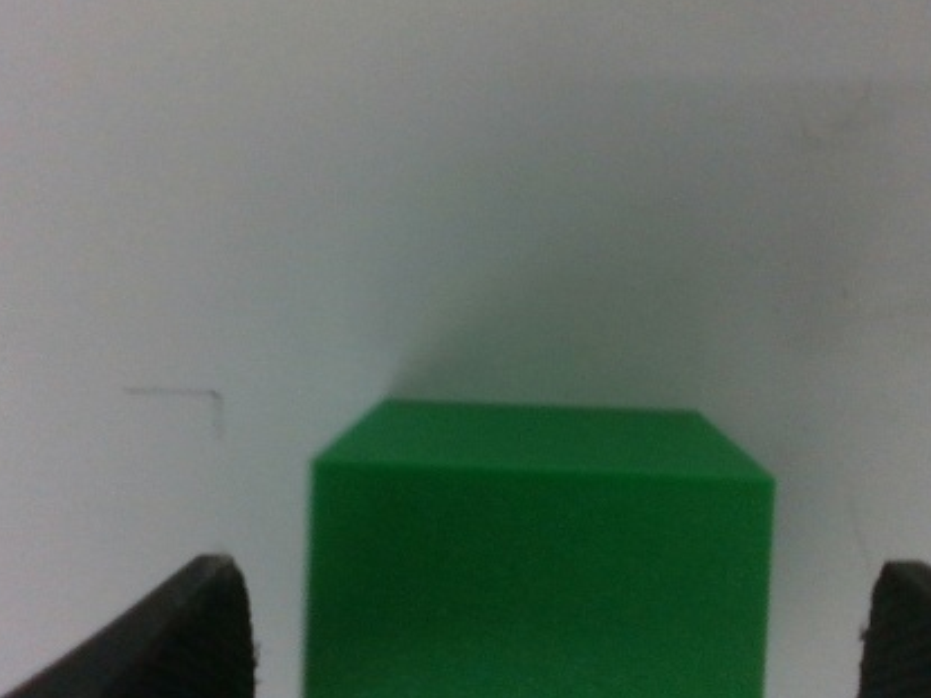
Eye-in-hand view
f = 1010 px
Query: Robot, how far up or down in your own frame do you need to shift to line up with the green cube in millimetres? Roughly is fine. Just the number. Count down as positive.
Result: -10
